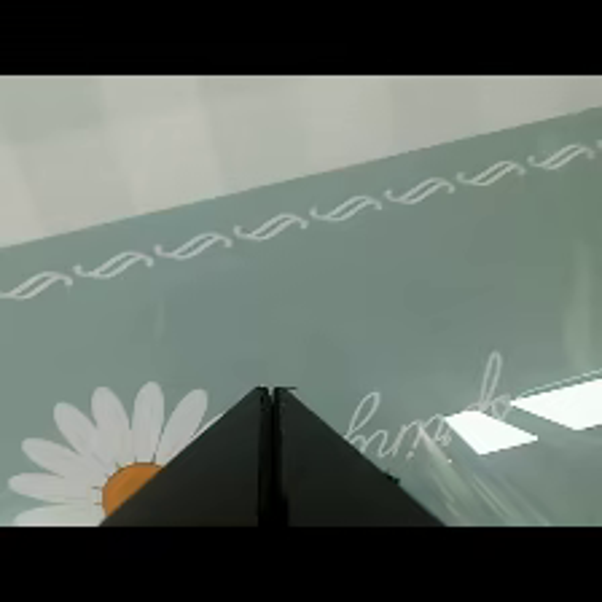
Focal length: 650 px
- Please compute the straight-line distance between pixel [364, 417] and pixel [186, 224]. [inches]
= 5.0
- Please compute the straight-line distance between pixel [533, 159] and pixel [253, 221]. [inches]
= 5.2
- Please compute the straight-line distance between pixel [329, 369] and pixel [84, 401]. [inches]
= 4.4
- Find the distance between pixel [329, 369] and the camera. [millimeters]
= 305
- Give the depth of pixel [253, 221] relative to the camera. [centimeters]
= 28.0
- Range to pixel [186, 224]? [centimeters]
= 27.5
